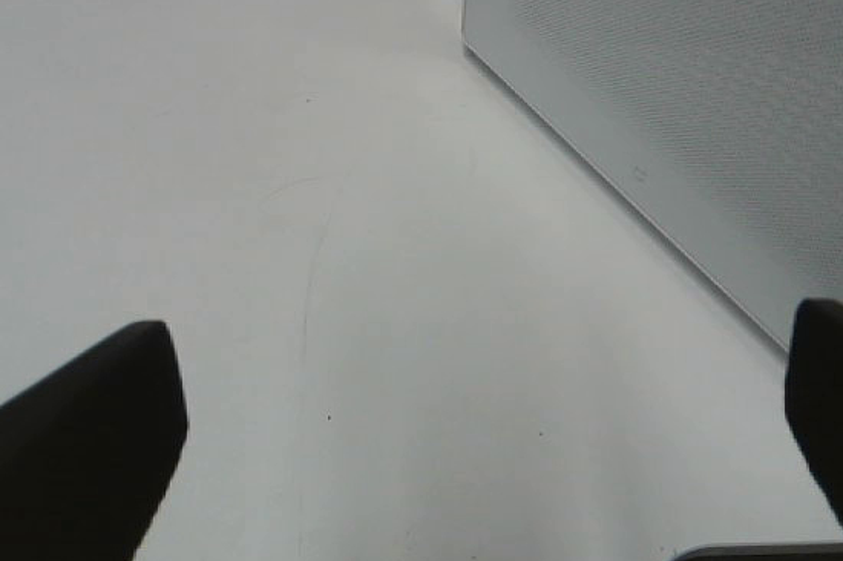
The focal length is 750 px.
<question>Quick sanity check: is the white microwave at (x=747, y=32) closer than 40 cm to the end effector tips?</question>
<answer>yes</answer>
